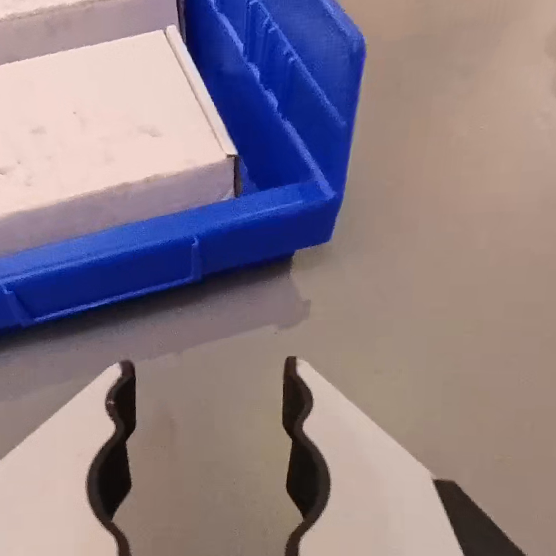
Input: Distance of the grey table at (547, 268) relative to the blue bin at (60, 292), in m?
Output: 0.232 m
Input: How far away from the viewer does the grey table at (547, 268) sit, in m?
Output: 0.294 m
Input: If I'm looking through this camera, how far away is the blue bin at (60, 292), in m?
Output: 0.216 m
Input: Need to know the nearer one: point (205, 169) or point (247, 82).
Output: Point (205, 169)
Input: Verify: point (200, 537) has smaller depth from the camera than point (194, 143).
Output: Yes
